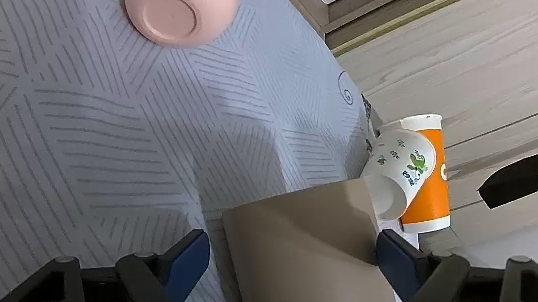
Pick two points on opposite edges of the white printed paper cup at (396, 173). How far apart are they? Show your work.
Physical size ≈ 5.6 cm
Edge pixels: (371, 155), (419, 189)
Size in the image = √((419 - 371)² + (189 - 155)²) = 59 px
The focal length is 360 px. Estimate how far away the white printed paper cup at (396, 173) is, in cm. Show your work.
Distance = focal length · physical size / size in the image = 360 · 5.6 / 59 = 34.2 cm
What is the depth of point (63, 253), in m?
0.112
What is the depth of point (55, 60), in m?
0.131
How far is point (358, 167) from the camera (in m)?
0.360
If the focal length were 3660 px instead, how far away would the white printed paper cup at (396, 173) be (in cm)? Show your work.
Distance = focal length · physical size / size in the image = 3660 · 5.6 / 59 = 347.4 cm
